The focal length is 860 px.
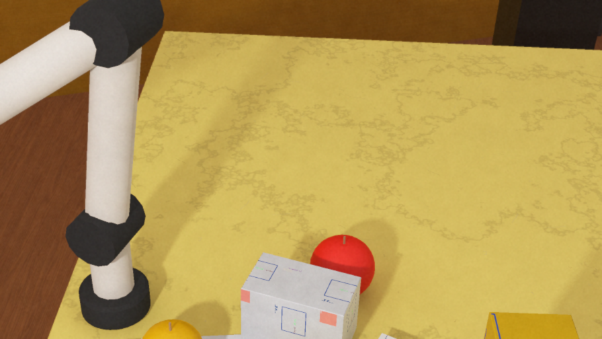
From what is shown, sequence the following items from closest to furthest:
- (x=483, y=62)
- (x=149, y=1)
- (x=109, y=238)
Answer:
1. (x=149, y=1)
2. (x=109, y=238)
3. (x=483, y=62)

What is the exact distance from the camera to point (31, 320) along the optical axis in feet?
7.28

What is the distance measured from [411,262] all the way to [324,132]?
31.8 cm

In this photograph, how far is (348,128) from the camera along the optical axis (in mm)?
1342

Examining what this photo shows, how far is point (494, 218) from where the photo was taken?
1.16 meters

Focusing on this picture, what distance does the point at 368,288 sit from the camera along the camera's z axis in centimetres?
104.2

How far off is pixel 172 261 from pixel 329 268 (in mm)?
210

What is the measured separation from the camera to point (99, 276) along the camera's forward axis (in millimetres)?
947

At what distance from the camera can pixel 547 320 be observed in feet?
2.42

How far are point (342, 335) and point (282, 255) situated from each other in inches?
7.91

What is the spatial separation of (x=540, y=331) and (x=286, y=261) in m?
0.32

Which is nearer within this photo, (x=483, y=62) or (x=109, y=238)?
(x=109, y=238)

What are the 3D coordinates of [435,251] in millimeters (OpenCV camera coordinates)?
(172, 104, 1104)

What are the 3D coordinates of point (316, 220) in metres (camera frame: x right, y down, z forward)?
(0.021, 0.068, 1.148)

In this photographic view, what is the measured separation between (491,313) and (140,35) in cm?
39.1

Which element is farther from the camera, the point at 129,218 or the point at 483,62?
the point at 483,62

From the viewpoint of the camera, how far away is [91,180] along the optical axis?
87.3cm

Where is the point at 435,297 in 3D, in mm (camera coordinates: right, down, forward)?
(161, 153, 1033)

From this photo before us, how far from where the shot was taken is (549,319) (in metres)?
0.74

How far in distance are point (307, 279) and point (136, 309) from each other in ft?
0.65

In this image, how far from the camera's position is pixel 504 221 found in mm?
1160

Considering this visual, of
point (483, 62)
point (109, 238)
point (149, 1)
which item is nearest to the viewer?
point (149, 1)
